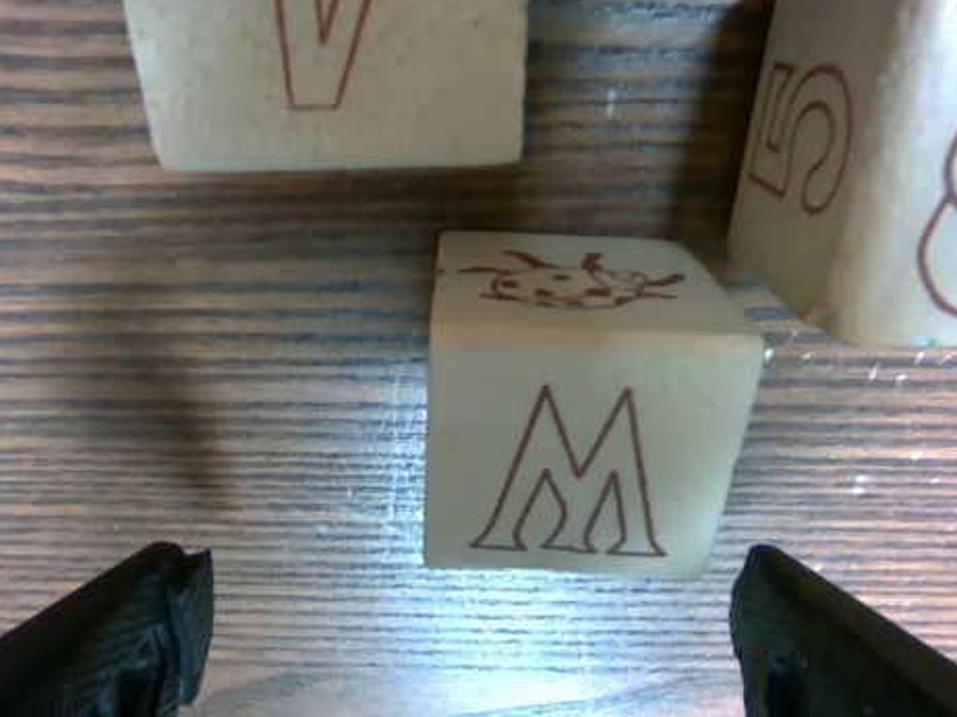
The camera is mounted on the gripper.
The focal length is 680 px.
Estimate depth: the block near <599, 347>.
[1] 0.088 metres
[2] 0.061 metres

2

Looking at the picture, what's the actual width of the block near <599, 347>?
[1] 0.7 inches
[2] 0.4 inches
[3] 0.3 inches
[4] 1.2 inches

4

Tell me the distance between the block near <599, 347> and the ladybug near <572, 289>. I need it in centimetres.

1.1 centimetres

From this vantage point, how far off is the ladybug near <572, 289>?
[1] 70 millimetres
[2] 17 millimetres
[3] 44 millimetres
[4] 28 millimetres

1

